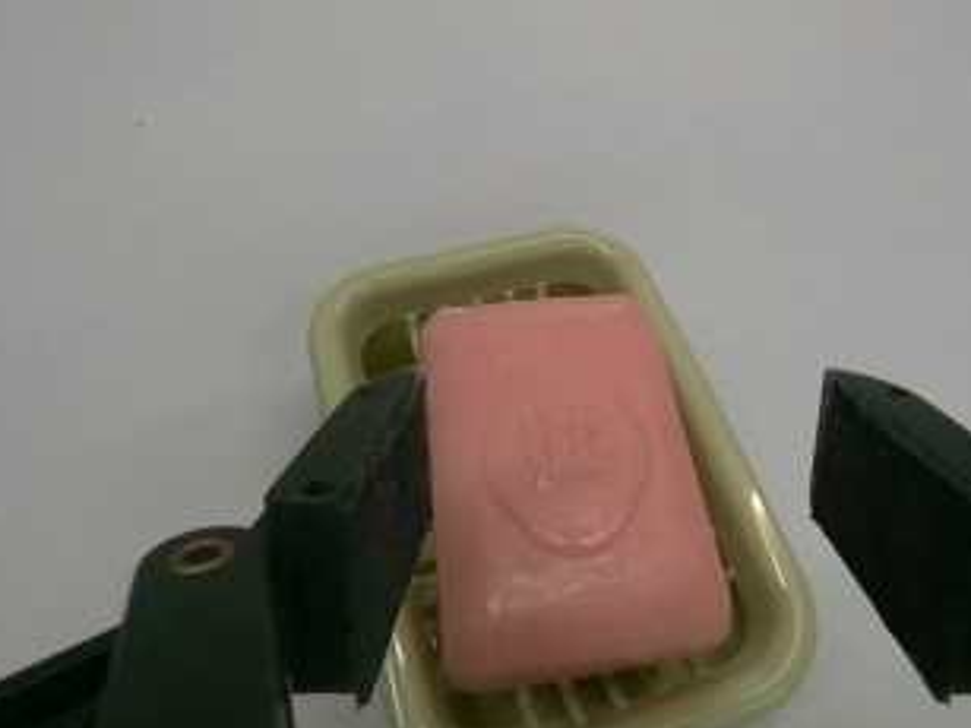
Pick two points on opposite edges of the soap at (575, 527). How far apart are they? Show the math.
True size ≈ 7.4 cm
Edge pixels: (550, 299), (591, 671)
Apparent size = √((591 - 550)² + (671 - 299)²) = 374 px
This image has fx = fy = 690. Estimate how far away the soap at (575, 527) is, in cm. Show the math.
Distance from the camera = focal length × true size / apparent size = 690 × 7.4 / 374 = 13.7 cm
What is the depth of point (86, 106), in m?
0.233
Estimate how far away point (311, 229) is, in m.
0.213
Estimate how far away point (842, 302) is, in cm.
21.2
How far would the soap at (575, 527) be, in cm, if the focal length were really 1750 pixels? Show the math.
Distance from the camera = focal length × true size / apparent size = 1750 × 7.4 / 374 = 34.6 cm
